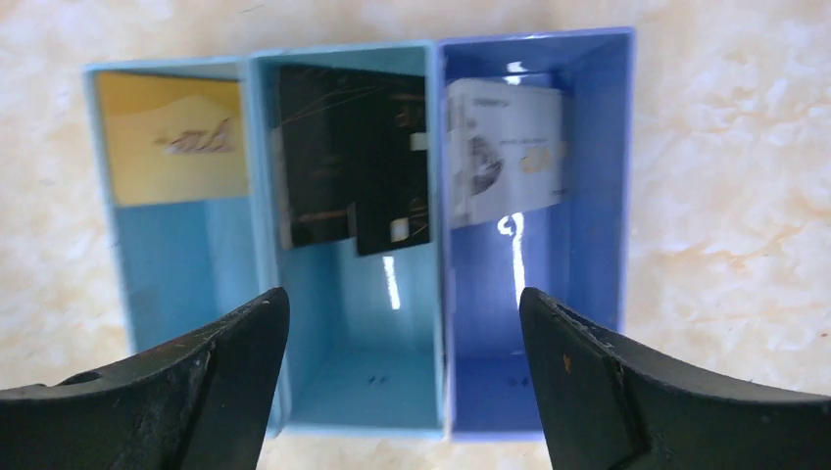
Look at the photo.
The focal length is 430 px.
In this photo, the way the gold card at (174, 135) must go, left or right, to reach the white card at (506, 150) is right.
Horizontal side of the black card at (350, 155) where the fingertips appear: right
